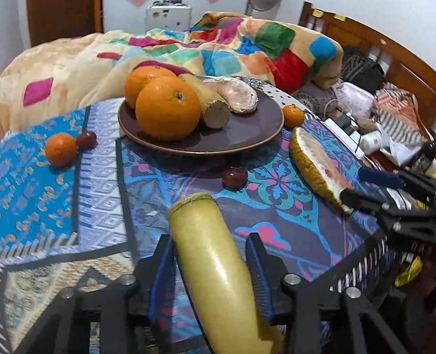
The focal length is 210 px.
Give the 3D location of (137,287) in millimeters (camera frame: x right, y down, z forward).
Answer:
(-31, 43, 70)

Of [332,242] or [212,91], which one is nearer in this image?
[332,242]

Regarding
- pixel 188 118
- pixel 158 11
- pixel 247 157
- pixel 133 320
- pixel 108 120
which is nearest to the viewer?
pixel 133 320

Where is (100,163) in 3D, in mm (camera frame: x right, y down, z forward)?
(-113, -14, 182)

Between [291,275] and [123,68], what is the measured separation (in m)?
0.484

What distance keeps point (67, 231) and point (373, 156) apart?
86.2 cm

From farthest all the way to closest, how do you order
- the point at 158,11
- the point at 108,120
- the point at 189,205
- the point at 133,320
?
the point at 158,11, the point at 108,120, the point at 189,205, the point at 133,320

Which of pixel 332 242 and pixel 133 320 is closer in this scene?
pixel 133 320

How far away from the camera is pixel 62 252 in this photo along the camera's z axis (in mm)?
116

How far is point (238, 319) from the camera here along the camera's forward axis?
78mm

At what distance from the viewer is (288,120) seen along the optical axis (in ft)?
0.830

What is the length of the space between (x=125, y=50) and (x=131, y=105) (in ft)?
1.832

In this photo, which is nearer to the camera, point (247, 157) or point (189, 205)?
point (189, 205)

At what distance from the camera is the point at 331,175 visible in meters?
0.181

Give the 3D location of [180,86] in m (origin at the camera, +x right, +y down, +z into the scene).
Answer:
(-0.034, -0.084, 0.178)

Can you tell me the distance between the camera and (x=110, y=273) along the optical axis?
4.50 inches

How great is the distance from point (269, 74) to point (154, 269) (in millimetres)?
613

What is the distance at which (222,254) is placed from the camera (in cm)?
10.3

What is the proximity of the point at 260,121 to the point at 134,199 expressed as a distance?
16.6 centimetres

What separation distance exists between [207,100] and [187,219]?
0.136 m

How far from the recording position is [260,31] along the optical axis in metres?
0.631

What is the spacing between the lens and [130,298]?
64 millimetres

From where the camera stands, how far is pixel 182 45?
1.967 feet
